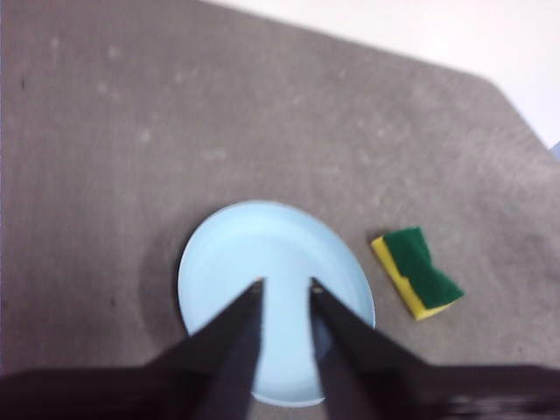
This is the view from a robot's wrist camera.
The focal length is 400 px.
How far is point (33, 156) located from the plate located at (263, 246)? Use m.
around 0.237 m
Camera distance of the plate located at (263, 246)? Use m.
around 0.428 m
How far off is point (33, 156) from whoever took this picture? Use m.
around 0.375 m
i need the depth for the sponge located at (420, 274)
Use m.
around 0.480 m
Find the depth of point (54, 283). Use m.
around 0.320 m
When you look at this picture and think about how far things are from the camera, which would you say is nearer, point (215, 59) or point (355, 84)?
point (215, 59)
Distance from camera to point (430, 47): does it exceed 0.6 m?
yes
